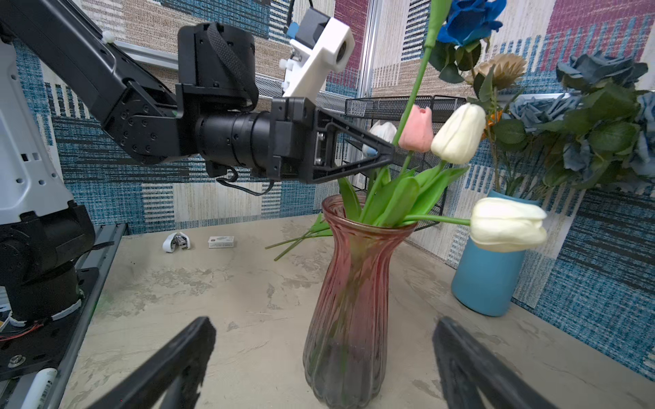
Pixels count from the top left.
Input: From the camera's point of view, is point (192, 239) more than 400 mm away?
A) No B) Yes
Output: B) Yes
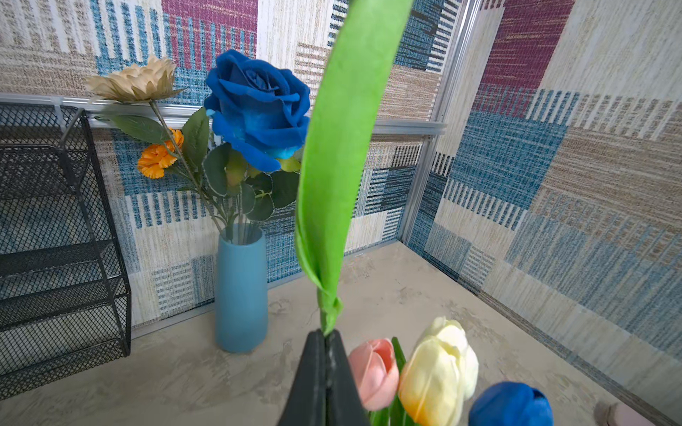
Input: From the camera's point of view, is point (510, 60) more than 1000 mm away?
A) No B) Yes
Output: A) No
